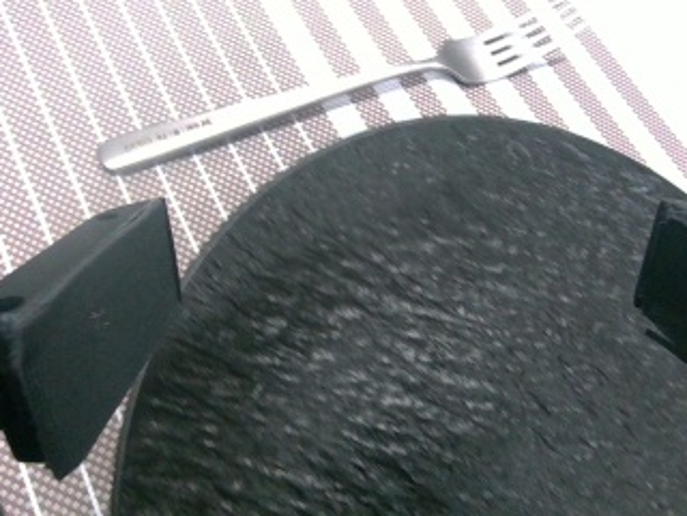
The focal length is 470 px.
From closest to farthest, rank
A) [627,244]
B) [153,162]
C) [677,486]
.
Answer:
[677,486], [627,244], [153,162]

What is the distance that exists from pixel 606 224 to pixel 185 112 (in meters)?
0.18

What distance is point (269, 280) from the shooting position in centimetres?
14.7

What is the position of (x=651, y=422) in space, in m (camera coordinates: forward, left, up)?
(0.137, -0.095, -0.051)

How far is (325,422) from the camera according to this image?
0.440ft

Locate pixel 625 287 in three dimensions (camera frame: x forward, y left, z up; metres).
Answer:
(0.154, -0.098, -0.010)

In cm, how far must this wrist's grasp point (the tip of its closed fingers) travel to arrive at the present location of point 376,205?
5.1

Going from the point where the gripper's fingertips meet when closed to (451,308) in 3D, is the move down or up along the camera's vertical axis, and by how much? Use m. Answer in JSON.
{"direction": "down", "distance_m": 0.021}

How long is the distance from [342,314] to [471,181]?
0.07 m

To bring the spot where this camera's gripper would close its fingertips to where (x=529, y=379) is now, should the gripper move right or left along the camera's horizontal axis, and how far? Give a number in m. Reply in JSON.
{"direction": "right", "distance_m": 0.046}

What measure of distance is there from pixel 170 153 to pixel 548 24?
7.95 inches

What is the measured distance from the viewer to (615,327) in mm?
147

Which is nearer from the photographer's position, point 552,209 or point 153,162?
point 552,209

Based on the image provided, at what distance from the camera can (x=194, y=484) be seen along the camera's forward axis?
0.409 ft

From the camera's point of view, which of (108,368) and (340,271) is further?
(340,271)

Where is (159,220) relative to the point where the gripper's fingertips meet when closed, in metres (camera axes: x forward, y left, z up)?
(-0.024, 0.044, 0.002)

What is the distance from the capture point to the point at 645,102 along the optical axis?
22.7 cm

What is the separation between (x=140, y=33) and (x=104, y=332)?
195mm

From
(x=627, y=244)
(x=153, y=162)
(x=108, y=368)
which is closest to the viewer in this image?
(x=108, y=368)

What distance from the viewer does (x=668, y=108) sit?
0.23 m

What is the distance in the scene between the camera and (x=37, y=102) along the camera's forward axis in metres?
0.20

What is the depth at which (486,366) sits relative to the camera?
0.14 meters

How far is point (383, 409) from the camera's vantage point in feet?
0.45

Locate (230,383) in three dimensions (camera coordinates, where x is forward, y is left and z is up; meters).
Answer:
(0.136, 0.032, -0.036)

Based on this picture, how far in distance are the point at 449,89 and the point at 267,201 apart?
0.12 metres

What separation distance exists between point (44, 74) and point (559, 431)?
9.67 inches
